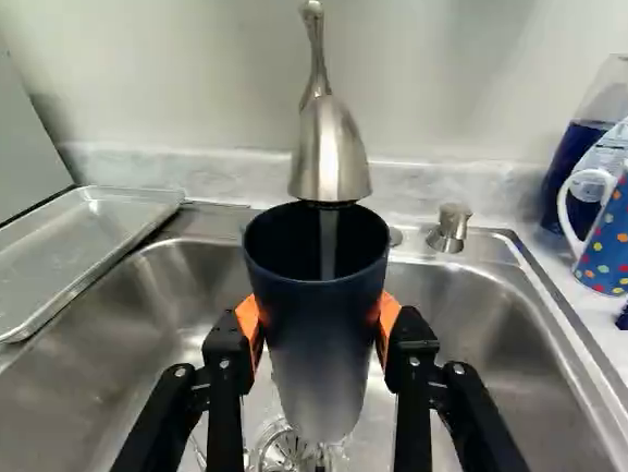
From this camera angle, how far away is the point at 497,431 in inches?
3.44

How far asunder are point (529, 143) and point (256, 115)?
43.0 cm

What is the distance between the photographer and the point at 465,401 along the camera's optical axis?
10.0cm

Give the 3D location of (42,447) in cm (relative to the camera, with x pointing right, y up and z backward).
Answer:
(-30.6, -23.7, -26.4)

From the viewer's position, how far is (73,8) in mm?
397

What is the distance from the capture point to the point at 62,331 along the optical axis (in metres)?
0.288

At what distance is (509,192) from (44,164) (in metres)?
0.783

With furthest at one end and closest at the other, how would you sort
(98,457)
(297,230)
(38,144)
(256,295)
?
(38,144), (98,457), (297,230), (256,295)

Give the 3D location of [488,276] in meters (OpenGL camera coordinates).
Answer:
(0.230, -0.055, -0.335)

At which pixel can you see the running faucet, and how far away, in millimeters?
(331, 164), 149 millimeters

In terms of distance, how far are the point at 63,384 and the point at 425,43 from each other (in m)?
0.621

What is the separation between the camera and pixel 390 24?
1.159 ft

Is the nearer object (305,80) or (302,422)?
(302,422)

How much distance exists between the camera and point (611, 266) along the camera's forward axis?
0.284m

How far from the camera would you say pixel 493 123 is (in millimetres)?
392

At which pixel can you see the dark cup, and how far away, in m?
[321,364], 0.139 m

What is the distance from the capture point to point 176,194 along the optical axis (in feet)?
1.609

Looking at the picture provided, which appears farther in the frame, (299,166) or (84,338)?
(84,338)

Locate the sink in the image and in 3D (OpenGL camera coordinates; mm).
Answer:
(488,306), at (231, -95, -334)

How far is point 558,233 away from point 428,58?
30.6 cm
